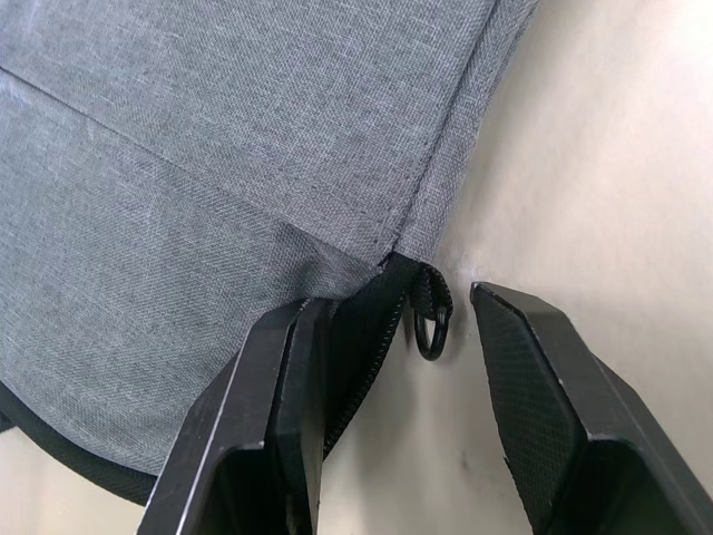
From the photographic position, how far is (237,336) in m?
0.095

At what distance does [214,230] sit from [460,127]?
0.176 feet

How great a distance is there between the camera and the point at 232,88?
93 mm

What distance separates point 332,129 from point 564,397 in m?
0.062

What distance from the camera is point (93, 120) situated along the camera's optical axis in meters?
0.105

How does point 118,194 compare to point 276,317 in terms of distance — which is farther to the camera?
point 118,194

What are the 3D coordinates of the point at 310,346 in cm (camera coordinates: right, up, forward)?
(-0.8, -1.3, 7.1)

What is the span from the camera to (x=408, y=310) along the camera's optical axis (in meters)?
0.105

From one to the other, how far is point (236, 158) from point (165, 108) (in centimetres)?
2.3

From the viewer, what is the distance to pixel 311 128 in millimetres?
88

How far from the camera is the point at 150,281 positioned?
0.325 feet

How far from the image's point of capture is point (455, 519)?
97mm

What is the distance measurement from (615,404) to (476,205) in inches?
2.23

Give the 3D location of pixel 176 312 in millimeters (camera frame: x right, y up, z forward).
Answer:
(-41, -10, 98)

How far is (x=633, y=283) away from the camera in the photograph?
8.9 centimetres

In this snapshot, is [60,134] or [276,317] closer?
[276,317]

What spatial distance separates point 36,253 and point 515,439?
11.7 cm

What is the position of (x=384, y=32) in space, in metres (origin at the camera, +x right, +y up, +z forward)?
(0.005, 0.044, 0.082)

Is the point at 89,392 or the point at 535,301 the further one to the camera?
the point at 89,392

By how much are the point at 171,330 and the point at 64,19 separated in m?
0.084

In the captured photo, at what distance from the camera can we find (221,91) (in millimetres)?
94
